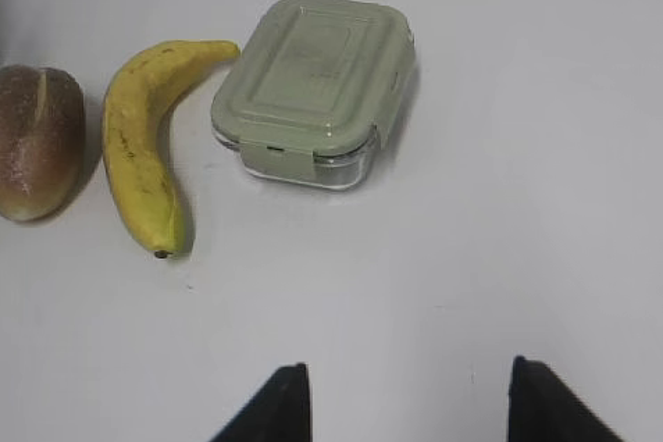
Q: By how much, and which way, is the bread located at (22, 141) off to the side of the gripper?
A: left 22.3 centimeters
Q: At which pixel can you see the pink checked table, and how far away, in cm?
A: not in frame
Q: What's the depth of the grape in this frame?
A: not in this picture
